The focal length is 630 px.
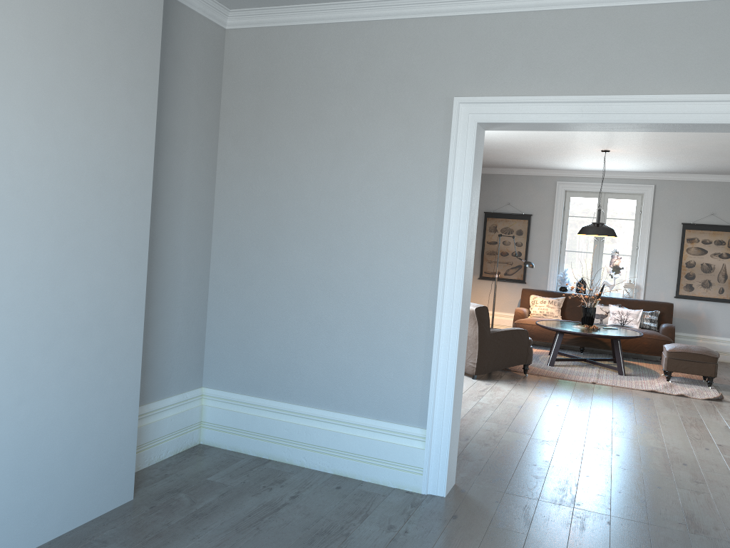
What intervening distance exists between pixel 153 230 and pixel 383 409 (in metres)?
1.66

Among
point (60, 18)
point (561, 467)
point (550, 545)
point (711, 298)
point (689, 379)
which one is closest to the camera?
point (60, 18)

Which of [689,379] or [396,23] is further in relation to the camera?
[689,379]

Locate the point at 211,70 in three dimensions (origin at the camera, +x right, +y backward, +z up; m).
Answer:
(-0.95, -3.91, 1.23)

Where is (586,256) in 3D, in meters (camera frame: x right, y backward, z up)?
(3.53, -10.09, 0.21)

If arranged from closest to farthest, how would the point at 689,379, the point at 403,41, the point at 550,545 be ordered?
1. the point at 550,545
2. the point at 403,41
3. the point at 689,379

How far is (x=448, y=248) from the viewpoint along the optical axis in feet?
11.4

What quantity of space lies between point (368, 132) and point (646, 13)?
1545mm

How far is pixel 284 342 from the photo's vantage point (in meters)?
3.89

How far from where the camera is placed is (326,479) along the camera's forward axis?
3.63 meters

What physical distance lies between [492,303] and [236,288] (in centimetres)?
725

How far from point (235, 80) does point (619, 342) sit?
5.71 m

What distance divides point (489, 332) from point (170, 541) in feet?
14.8

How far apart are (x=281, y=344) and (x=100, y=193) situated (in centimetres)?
150

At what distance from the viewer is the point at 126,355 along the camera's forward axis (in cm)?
305

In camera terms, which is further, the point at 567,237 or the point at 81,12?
the point at 567,237

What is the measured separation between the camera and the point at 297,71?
12.6 feet

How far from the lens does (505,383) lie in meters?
6.64

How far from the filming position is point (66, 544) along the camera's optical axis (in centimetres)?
270

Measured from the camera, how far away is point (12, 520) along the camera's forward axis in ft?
8.30

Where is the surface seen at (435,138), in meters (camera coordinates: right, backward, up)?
(0.39, -3.52, 0.73)

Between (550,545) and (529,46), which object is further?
(529,46)

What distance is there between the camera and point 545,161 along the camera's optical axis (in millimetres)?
9312
